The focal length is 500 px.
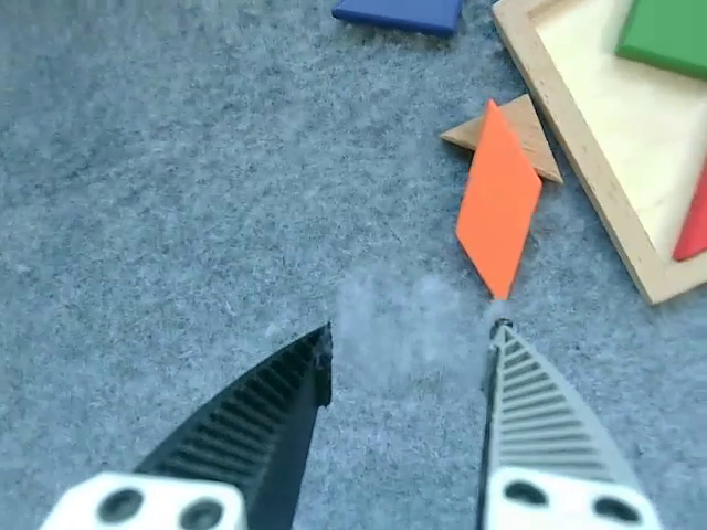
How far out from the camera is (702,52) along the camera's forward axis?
16.3 centimetres

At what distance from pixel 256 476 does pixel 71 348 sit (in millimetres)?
179

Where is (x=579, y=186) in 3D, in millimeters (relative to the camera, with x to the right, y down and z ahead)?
(81, -28, 182)

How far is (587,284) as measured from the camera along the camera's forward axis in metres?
0.184

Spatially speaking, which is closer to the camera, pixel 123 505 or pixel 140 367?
pixel 123 505

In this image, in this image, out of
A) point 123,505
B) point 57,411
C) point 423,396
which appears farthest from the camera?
point 57,411

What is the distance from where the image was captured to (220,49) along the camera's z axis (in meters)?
0.200

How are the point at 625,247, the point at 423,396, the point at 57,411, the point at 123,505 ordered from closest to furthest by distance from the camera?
the point at 123,505
the point at 625,247
the point at 423,396
the point at 57,411

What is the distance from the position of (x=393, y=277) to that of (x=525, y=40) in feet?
0.316

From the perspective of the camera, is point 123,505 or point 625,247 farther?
point 625,247

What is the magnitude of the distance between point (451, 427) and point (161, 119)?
17.1 centimetres

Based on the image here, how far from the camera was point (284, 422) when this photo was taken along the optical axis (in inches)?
3.84

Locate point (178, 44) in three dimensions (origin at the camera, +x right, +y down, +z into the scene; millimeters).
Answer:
(-71, -89, 203)

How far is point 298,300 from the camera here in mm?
203

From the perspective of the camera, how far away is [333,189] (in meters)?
0.196

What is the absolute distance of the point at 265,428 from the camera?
0.310ft

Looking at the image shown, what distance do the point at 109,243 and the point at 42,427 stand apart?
94mm

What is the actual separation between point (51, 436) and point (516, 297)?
215mm

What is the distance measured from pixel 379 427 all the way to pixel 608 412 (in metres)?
0.087

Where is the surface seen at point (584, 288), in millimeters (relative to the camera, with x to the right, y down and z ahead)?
(85, 9, 184)

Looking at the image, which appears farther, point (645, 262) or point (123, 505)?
point (645, 262)

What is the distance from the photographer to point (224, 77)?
0.201 meters

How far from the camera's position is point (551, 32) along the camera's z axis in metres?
0.177
